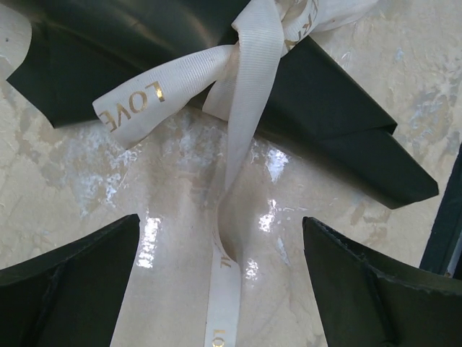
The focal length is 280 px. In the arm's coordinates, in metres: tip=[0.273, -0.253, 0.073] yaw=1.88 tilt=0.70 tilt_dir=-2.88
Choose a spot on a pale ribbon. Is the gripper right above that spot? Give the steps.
Pale ribbon: pixel (241, 69)
Where the gripper would land: (220, 198)
Offset right in the picture ≈ 0.010 m
Offset up in the picture ≈ 0.073 m
Picture right, in the arm's axes = (cos(yaw), sin(yaw)) = (cos(1.88), sin(1.88)) = (-0.304, 0.953)
Picture up, in the arm's axes = (-sin(yaw), cos(yaw)) = (-0.953, -0.304)
Move = offset right × picture right + offset up × picture up = 0.010 × (-0.304, 0.953) + 0.073 × (-0.953, -0.304) = (-0.073, -0.013) m
Goal = tip + move = (0.273, -0.253) + (-0.073, -0.013) = (0.200, -0.266) m
Distance to move = √((-0.073)² + (-0.013)²) = 0.074 m
Lined up (within 0.02 m)? 0.074 ≥ 0.02, so no
